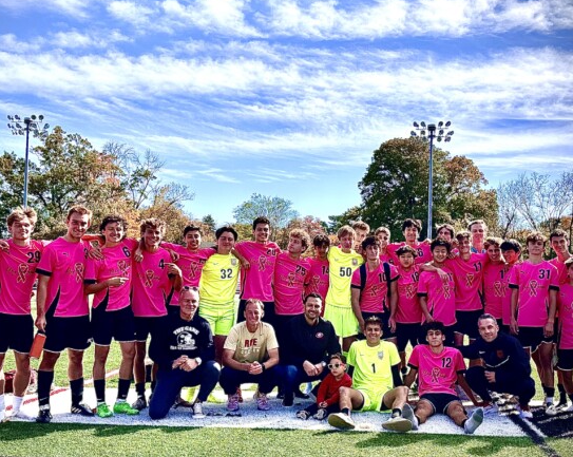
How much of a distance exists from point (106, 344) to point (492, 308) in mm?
5058

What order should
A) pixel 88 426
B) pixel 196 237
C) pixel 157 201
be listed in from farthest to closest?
pixel 157 201 → pixel 196 237 → pixel 88 426

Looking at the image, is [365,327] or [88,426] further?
[365,327]

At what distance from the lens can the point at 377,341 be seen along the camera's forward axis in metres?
7.28

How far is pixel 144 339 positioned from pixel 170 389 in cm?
73

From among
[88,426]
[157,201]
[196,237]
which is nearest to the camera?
[88,426]

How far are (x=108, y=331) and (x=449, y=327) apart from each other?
4.42 metres

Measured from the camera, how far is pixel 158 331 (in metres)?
6.95

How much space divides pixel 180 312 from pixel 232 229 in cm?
130

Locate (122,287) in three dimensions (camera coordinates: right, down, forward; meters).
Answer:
(-1.96, 0.71, 6.85)

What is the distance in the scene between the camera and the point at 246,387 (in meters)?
8.56

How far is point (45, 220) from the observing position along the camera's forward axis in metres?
34.8

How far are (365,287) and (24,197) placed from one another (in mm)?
25551

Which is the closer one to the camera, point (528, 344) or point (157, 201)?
point (528, 344)

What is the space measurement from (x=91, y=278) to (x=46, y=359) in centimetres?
100

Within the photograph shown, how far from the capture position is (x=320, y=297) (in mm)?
7809

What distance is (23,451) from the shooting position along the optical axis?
5204mm

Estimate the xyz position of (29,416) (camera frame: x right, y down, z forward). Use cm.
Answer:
(-286, 208, 635)

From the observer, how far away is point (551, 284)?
7.45 m

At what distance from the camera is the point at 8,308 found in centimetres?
615

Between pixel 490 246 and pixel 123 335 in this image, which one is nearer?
pixel 123 335

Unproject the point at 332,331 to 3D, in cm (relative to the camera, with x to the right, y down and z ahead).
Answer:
(58, 130, 741)

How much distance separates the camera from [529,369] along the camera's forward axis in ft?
23.4
